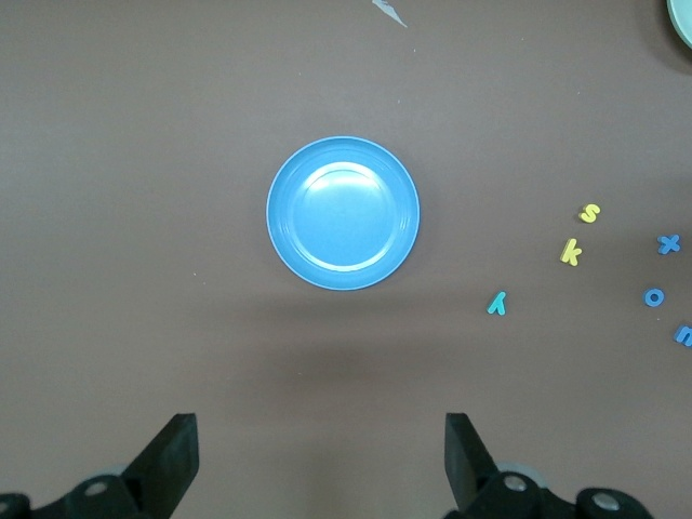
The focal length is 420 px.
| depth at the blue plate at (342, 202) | 21.9 inches |
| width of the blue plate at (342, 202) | 7.8 inches |
